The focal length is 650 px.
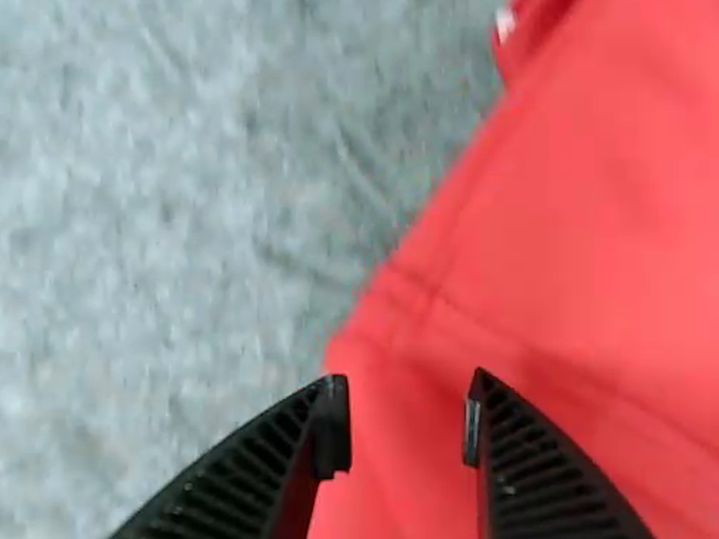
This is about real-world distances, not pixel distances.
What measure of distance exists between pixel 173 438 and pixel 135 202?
6.1cm

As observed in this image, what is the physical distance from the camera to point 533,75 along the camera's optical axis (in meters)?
0.16

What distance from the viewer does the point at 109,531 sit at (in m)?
0.17

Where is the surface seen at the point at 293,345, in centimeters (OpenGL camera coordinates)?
(-1.7, -1.9, -16.5)

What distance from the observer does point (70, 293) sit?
6.64 inches

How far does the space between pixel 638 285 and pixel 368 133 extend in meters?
0.08

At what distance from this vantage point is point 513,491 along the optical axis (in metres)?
0.09

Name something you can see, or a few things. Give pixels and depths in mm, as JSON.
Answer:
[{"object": "red shirt", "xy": [646, 210], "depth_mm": 157}]

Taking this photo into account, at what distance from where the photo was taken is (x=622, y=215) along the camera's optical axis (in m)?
0.16

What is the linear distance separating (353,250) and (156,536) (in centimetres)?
9.3

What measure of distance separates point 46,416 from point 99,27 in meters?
0.10

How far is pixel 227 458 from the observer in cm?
10.3

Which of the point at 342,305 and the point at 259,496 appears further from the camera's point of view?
the point at 342,305

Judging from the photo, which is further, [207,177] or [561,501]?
[207,177]

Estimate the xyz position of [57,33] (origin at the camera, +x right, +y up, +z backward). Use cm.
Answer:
(-7.8, 6.1, -17.4)

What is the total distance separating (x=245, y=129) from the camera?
0.555 ft

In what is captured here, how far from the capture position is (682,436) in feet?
0.49
